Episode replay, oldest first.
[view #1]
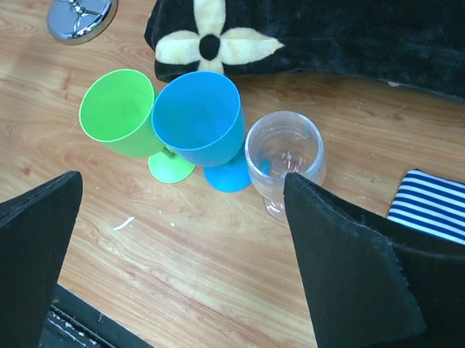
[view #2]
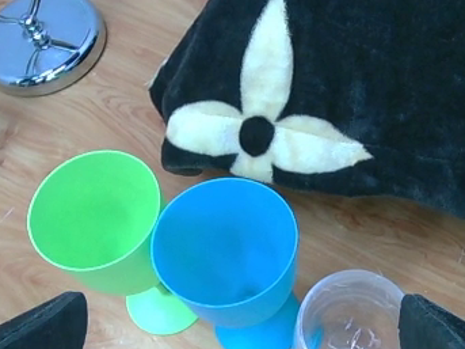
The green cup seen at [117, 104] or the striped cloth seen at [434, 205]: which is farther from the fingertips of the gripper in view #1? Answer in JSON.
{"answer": "striped cloth"}

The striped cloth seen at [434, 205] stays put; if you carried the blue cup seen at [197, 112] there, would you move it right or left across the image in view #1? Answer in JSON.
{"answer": "right"}

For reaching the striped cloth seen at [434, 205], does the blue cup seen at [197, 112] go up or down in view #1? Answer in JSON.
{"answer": "down"}

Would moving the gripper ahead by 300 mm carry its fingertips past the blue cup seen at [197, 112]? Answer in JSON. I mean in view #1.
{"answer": true}

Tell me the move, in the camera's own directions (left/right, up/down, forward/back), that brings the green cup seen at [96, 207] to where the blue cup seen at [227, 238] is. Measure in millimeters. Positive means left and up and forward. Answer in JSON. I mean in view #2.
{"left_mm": -92, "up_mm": -22, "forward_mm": -15}

